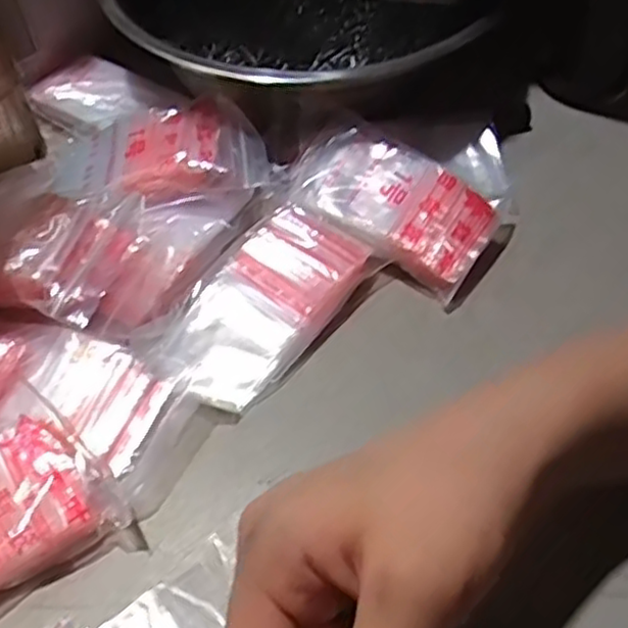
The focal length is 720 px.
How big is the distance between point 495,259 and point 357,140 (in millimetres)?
100

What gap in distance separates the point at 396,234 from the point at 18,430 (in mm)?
200

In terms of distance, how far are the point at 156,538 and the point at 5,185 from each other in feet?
0.630

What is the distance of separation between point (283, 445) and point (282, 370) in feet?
0.134

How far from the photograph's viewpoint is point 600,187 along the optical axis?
0.449 m

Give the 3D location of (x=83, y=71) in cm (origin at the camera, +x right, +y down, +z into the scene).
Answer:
(-15.4, -16.1, 48.7)

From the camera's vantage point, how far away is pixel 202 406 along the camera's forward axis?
0.330 m

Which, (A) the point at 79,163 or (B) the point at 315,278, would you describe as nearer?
(B) the point at 315,278

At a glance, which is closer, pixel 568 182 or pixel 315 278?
pixel 315 278

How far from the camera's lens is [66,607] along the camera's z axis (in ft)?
0.910

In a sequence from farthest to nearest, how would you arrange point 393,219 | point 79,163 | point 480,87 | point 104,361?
point 480,87 > point 79,163 > point 393,219 > point 104,361

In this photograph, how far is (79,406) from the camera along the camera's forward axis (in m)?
0.318

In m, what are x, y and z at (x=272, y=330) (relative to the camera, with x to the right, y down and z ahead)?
(-0.020, 0.008, 0.347)

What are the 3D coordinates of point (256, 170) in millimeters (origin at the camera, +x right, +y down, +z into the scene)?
(-31, -77, 388)

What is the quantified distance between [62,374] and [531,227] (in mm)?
273

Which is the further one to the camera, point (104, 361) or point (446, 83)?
point (446, 83)

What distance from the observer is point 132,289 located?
13.89 inches

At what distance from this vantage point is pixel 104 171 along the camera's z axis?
400mm

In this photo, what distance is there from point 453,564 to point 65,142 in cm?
36.0

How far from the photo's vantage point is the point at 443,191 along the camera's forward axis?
380 mm

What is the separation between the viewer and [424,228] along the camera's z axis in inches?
14.64

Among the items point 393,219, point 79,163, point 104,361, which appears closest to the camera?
point 104,361

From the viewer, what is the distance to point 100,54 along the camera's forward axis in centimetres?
49.2
